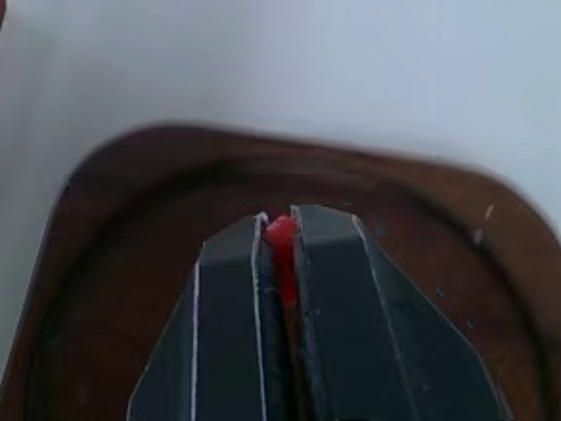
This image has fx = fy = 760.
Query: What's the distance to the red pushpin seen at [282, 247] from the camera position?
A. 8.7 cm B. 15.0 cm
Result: A
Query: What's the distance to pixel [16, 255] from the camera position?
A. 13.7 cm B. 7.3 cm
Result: A
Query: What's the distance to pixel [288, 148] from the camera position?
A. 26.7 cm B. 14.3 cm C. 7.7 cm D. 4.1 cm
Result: B
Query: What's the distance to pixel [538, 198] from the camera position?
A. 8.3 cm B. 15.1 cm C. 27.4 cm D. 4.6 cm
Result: B
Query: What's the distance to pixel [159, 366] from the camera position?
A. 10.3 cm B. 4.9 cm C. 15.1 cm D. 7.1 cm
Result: D
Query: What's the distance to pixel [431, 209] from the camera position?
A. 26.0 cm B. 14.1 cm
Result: B
